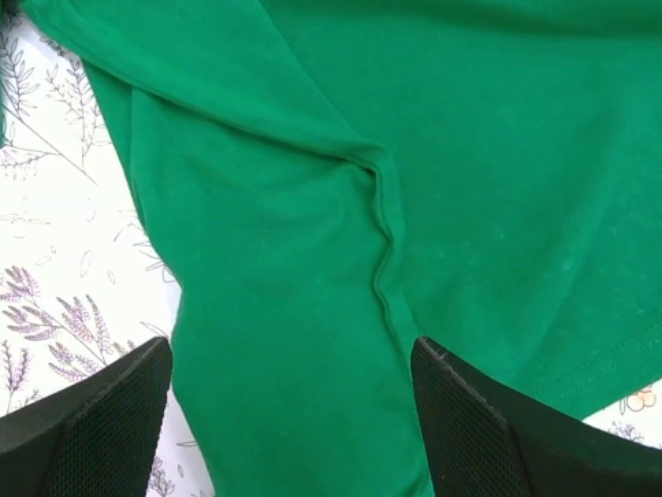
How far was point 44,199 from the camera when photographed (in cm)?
23.9

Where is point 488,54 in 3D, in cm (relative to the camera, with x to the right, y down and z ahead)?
(7.2, -8.8, 25.5)

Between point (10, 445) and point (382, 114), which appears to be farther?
point (382, 114)

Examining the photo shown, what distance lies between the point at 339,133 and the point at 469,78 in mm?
65

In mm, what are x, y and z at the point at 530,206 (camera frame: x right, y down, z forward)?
(90, -19, 251)

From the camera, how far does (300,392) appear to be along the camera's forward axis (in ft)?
0.767

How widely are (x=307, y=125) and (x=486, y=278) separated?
4.17 inches

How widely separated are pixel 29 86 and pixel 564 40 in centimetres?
24.8

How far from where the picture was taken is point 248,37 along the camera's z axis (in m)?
0.248

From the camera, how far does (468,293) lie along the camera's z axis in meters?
0.243

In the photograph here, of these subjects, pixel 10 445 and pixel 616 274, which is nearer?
pixel 10 445

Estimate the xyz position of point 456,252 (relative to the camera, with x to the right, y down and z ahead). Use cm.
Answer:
(5.6, 0.2, 24.6)

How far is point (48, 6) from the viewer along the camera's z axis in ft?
0.785

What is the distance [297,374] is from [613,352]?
14.2 cm

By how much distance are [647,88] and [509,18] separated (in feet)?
0.233

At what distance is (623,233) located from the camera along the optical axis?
0.826ft

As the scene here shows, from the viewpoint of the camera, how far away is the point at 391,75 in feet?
0.826

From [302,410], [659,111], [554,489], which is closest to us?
[554,489]

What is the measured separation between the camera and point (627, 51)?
0.259 meters

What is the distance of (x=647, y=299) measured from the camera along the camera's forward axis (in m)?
0.248

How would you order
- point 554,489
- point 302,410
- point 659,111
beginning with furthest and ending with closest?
point 659,111, point 302,410, point 554,489

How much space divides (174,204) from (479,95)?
0.147 metres
